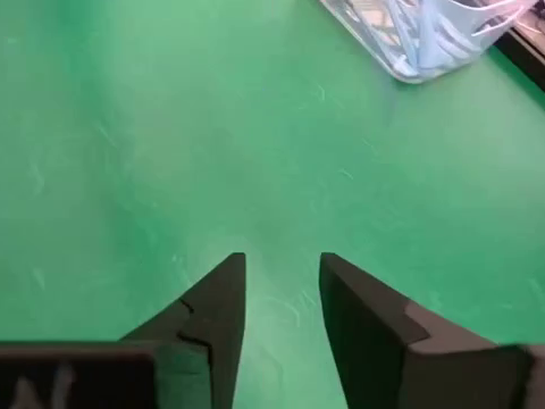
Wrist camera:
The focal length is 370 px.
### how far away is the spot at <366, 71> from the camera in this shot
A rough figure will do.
About 0.35 m.

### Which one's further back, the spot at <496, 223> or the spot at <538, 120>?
The spot at <538, 120>.

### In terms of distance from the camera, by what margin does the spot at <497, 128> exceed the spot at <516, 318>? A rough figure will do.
About 0.09 m.

